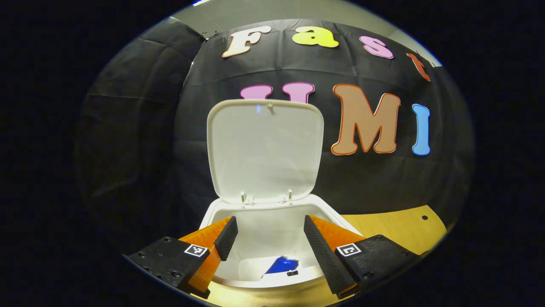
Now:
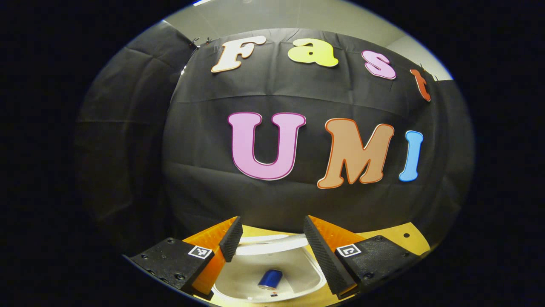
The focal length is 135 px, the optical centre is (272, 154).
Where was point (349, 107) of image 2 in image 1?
[354, 78]
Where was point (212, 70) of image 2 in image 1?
[223, 55]
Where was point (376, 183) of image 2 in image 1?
[390, 155]
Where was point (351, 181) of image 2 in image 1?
[365, 149]
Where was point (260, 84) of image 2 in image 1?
[269, 62]
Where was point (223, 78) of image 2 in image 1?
[234, 60]
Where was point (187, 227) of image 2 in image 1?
[193, 210]
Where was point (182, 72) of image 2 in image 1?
[193, 61]
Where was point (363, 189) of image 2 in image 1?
[378, 161]
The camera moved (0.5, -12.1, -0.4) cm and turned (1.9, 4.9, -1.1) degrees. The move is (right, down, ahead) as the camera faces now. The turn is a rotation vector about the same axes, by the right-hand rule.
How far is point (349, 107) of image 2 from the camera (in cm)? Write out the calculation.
In image 1: (354, 78)
Lens distortion: too large to triangulate
Depth ≈ 41.0 cm
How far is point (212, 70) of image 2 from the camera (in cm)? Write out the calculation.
In image 1: (223, 55)
Lens distortion: too large to triangulate
Depth ≈ 50.9 cm
